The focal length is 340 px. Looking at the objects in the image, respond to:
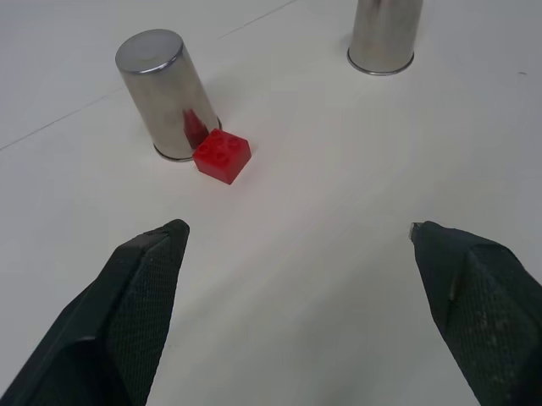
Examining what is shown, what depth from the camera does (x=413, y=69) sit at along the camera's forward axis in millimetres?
285

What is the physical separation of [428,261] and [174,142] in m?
0.208

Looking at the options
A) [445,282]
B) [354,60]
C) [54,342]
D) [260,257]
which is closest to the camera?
[54,342]

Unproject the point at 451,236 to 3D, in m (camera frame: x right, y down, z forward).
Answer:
(0.044, 0.008, 0.081)

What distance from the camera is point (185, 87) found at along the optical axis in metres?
0.226

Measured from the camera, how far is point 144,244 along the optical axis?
77mm

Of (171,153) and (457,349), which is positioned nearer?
(457,349)

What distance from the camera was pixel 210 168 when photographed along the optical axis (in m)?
0.244

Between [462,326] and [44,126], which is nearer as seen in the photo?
[462,326]

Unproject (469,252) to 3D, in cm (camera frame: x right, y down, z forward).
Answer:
(4.3, 1.0, 7.1)

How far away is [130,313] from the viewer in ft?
0.209

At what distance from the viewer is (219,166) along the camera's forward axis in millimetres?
238

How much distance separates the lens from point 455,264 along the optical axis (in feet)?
0.247

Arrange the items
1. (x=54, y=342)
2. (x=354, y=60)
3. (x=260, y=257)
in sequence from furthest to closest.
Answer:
(x=354, y=60), (x=260, y=257), (x=54, y=342)

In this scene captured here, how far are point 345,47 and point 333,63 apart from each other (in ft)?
0.081

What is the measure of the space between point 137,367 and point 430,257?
0.074 meters

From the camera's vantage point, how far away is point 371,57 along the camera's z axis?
278 millimetres

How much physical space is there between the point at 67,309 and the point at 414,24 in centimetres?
30.4

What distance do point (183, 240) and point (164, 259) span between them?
0.017m

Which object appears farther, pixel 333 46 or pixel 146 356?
pixel 333 46

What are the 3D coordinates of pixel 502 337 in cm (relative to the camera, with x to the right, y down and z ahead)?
(4.4, 2.5, 6.2)

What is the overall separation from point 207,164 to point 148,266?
0.176 metres

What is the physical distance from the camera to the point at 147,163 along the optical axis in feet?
0.874
